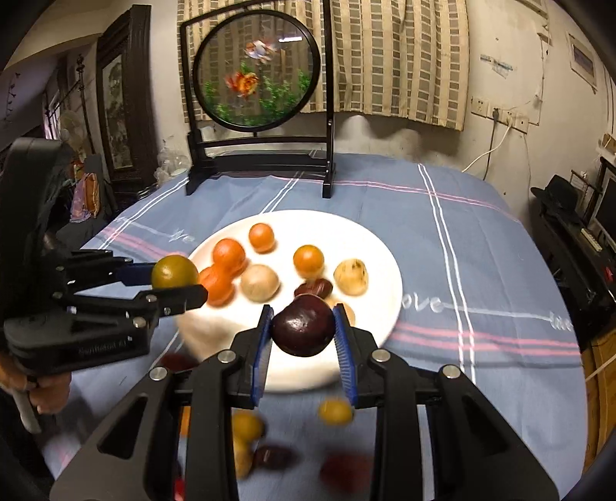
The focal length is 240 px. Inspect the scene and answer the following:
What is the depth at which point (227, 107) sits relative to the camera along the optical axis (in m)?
0.447

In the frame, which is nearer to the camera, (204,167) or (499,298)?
(499,298)

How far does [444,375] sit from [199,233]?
1.286 ft

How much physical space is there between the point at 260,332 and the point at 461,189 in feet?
1.772

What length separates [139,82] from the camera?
93.3cm

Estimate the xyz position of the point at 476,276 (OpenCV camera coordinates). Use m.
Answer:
(0.231, 0.034, 0.257)

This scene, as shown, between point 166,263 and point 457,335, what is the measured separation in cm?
27.9

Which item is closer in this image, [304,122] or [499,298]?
[499,298]

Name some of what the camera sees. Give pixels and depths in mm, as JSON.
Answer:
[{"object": "dark plum", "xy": [302, 326], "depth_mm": 102}]

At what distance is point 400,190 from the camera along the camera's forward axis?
0.445 m

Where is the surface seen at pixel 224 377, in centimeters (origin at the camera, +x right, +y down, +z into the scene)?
(-2.7, 4.2, 6.8)

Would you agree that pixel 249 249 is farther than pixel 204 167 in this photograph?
No

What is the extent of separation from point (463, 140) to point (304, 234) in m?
1.000

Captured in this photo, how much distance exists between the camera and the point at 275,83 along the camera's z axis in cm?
39.8

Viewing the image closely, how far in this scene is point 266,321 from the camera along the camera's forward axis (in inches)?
4.11

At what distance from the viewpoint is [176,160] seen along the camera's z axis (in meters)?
1.330

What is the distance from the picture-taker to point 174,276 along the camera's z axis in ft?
0.488

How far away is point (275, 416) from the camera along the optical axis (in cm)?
16.5
